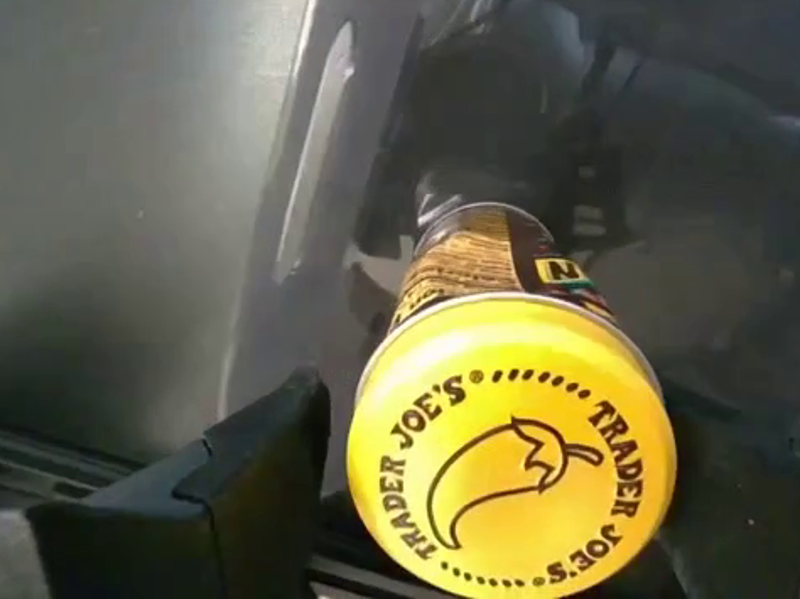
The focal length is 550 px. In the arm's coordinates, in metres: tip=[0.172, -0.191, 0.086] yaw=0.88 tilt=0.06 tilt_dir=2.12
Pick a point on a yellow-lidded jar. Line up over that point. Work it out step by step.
Yellow-lidded jar: at (510, 456)
Going straight down, the gripper lands at: (472, 396)
Gap right in the image ≈ 0.002 m
Gap up in the image ≈ 0.007 m, after correcting for the viewing angle (in raw pixels, the point is below the landing spot)
Image right, in the arm's axes = (cos(yaw), sin(yaw)) = (cos(0.88), sin(0.88)) = (0.637, 0.771)
Image up, in the arm's axes = (-sin(yaw), cos(yaw)) = (-0.771, 0.637)
Move = gap right · image right + gap up · image up = 0.002 · (0.637, 0.771) + 0.007 · (-0.771, 0.637) = (-0.004, 0.006) m
New position = tip + move = (0.172, -0.191) + (-0.004, 0.006) = (0.168, -0.185) m
Length of the move = √((-0.004)² + 0.006²) = 0.007 m
Lined up before the move (within 0.02 m)? 0.007 < 0.02, so yes
